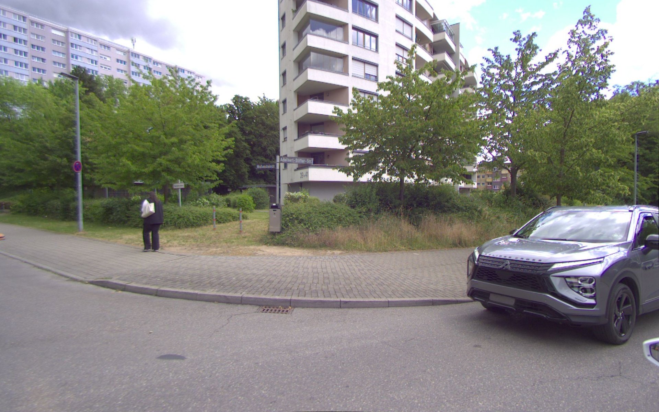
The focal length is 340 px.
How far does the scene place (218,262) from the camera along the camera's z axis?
755 centimetres

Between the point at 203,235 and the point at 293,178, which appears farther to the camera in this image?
the point at 293,178

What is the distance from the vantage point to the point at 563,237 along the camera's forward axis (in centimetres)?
513

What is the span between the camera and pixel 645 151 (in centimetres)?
2860

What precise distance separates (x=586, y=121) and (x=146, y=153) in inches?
651

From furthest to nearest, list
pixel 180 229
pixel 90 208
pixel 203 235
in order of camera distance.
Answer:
pixel 90 208 > pixel 180 229 > pixel 203 235

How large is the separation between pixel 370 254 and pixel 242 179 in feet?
165

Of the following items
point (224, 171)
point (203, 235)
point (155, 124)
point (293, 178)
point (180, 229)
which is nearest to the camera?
point (203, 235)

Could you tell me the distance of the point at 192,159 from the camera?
557 inches

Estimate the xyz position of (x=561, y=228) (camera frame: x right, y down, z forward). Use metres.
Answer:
(4.42, 0.37, 6.50)

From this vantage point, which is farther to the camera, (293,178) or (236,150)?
(236,150)

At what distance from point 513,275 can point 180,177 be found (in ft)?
46.5

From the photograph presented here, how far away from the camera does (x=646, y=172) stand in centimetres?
2642

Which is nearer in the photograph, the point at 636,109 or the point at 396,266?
the point at 396,266

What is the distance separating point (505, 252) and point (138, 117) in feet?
50.0

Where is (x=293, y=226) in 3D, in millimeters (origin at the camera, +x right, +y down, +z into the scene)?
(-1197, 525, 10591)

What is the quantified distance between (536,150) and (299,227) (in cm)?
717

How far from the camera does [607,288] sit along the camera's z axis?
405cm

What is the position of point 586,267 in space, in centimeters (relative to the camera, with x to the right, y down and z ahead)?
(302, 68, 402)

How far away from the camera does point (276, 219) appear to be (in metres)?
10.5

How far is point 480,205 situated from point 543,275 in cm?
1104

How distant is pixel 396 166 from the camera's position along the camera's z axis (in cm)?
1251

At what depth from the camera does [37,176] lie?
919 inches
